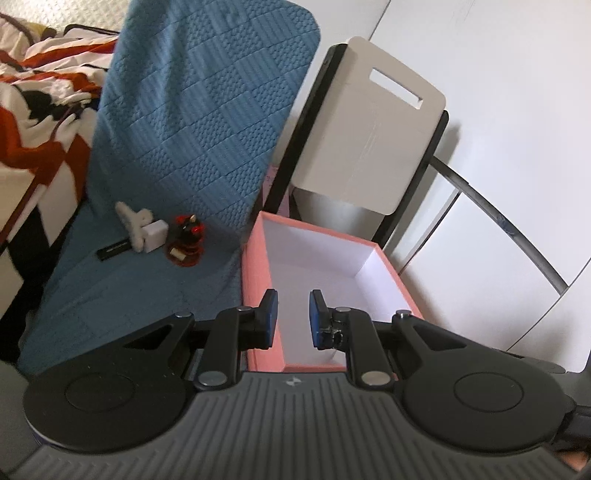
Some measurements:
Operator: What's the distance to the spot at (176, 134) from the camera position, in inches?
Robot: 17.6 in.
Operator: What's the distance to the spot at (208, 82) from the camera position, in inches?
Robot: 16.3 in.
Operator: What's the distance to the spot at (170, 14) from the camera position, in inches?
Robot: 12.8 in.
